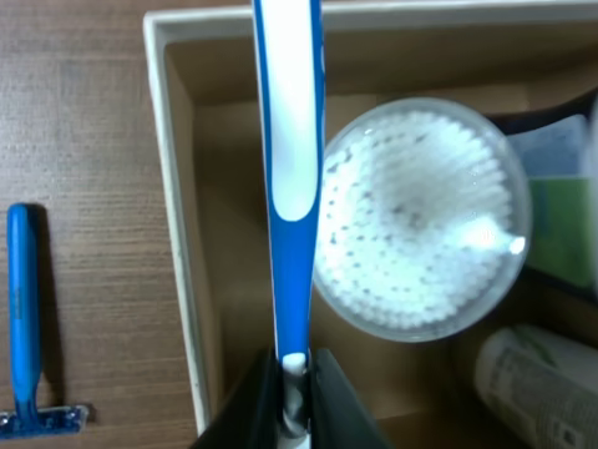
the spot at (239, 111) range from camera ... 20.0 centimeters
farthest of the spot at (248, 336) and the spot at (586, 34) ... the spot at (248, 336)
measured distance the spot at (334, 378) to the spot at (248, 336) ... 14.4 centimeters
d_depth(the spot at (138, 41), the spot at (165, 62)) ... 9.0 centimeters
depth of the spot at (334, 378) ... 7.5 centimeters
